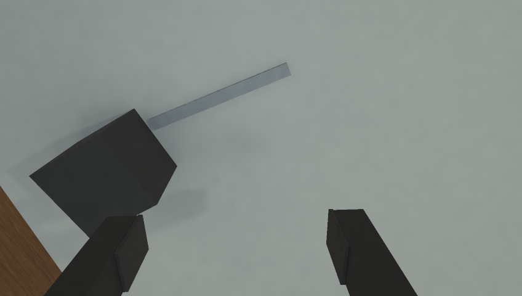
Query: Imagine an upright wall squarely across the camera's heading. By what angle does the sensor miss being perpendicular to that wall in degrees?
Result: 23 degrees
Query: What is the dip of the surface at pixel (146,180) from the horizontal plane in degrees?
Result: 90 degrees
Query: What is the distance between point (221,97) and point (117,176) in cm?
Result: 8.1 cm
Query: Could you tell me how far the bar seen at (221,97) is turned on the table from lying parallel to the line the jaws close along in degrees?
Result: 21 degrees
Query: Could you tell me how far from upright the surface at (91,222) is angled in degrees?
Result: 90 degrees
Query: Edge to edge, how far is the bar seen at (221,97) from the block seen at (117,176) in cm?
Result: 0.4 cm
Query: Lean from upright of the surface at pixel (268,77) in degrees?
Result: 90 degrees
